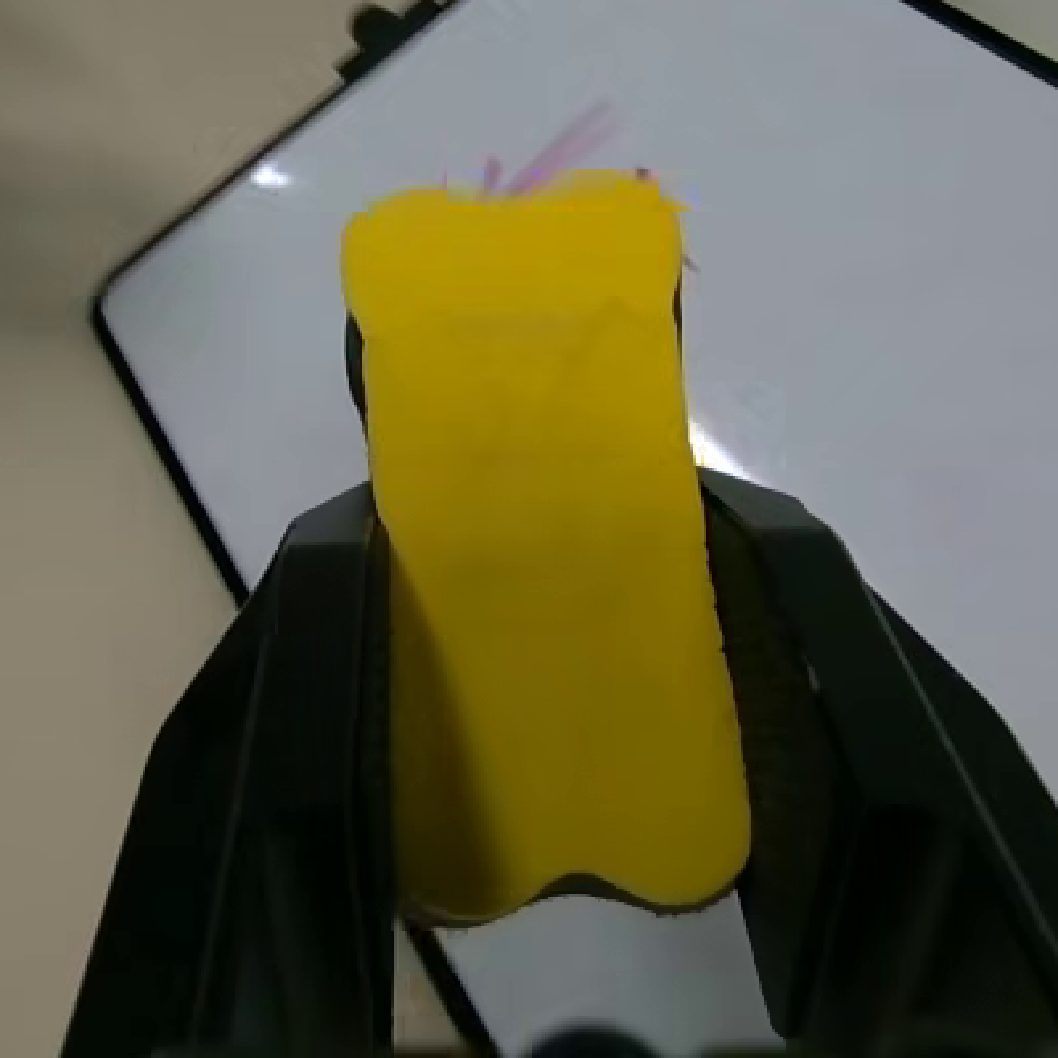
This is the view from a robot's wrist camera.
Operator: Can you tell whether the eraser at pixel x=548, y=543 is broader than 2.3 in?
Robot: No
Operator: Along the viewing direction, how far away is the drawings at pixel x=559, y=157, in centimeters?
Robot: Around 24.7 cm
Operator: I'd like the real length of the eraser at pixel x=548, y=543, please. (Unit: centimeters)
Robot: Around 5.9 cm
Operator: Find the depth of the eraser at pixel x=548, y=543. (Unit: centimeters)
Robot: Around 8.4 cm
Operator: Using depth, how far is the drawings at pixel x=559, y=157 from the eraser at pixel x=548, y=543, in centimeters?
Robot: Around 17.9 cm
